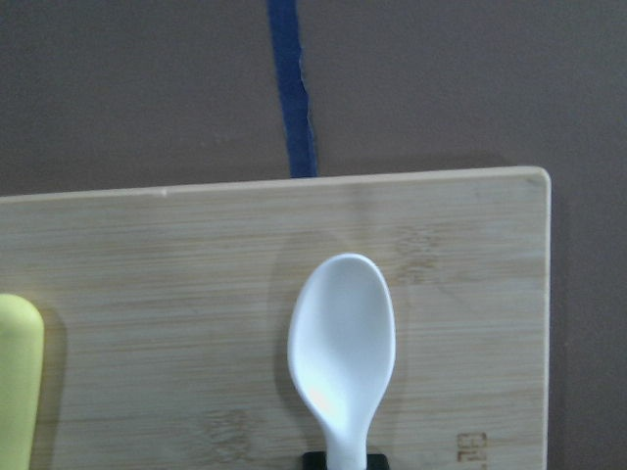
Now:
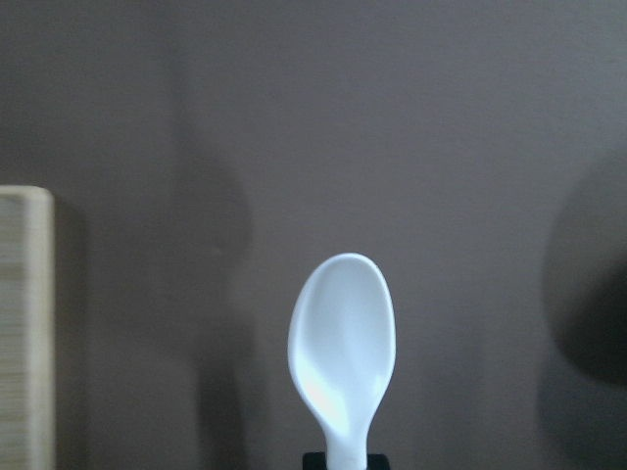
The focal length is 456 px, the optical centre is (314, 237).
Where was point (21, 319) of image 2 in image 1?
[540, 324]
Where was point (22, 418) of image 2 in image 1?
[536, 442]
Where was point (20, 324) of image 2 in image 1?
[539, 330]
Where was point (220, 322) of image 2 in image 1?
out of view
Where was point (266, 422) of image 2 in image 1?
out of view
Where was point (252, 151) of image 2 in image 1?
out of view
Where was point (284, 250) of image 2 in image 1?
out of view
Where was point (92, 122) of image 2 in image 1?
[586, 87]
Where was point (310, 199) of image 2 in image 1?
out of view
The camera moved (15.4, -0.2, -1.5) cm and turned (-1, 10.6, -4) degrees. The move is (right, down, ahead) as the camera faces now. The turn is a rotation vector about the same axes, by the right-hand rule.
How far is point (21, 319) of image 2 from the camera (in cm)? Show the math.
Match in image 1: (540, 324)
Lens distortion: small
Without the rotation = (540, 324) rotated by (1, -10.6, 4) degrees = (437, 322)
Disparity in x = 437 − 21 = 416 px
Pixels from centre = 437 − 314 = 123 px
Depth = (focal length × move right − pixels from centre × move ahead) ÷ disparity = (456 × 15.4 − 123 × (-1.5)) ÷ 416 = (7022.4 − (-184.5)) ÷ 416 = 7206.9 ÷ 416 = 17.3 cm
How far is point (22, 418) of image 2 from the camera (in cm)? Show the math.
Match in image 1: (536, 442)
Lens distortion: small
Without the rotation = (536, 442) rotated by (1, -10.6, 4) degrees = (425, 431)
Disparity in x = 425 − 22 = 403 px
Pixels from centre = 425 − 314 = 111 px
Depth = (focal length × move right − pixels from centre × move ahead) ÷ disparity = (456 × 15.4 − 111 × (-1.5)) ÷ 403 = (7022.4 − (-166.5)) ÷ 403 = 7188.9 ÷ 403 = 17.8 cm
